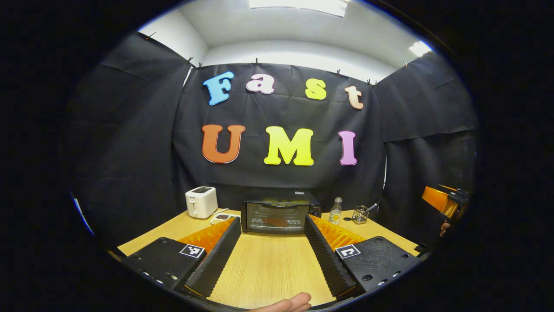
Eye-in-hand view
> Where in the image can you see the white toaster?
(201, 202)
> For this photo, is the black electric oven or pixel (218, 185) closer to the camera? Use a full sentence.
Out of the black electric oven and pixel (218, 185), closest to the camera is the black electric oven.
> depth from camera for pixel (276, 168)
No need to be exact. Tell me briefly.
The camera is separated from pixel (276, 168) by 88cm.
